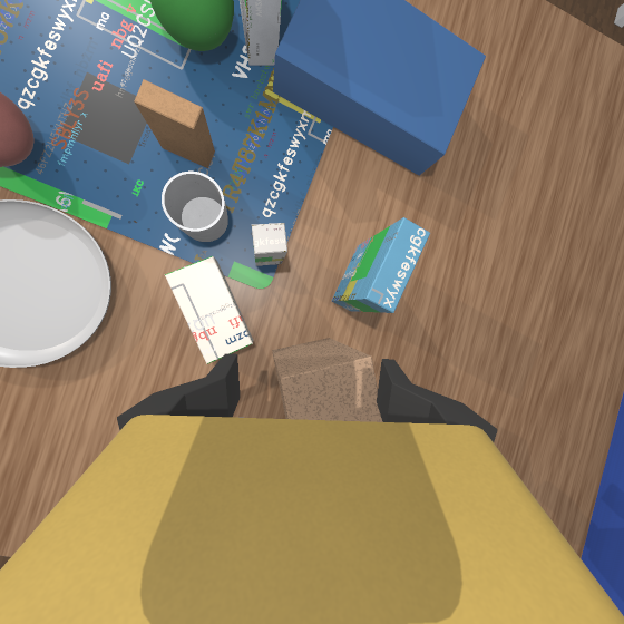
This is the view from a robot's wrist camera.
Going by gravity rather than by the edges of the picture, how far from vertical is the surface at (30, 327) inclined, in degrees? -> 90
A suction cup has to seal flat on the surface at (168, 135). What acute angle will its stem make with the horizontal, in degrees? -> 0
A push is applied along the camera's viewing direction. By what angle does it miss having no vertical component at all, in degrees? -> 80
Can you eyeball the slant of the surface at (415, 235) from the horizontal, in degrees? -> 0
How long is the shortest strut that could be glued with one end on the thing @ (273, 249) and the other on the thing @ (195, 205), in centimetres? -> 2.6
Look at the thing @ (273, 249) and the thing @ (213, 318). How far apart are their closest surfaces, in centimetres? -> 3.1
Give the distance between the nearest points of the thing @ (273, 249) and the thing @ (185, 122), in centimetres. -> 8.0
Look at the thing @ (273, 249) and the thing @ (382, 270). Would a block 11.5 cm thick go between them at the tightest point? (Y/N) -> N
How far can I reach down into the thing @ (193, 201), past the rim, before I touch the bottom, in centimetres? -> 4.5
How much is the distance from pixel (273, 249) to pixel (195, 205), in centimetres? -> 10.7
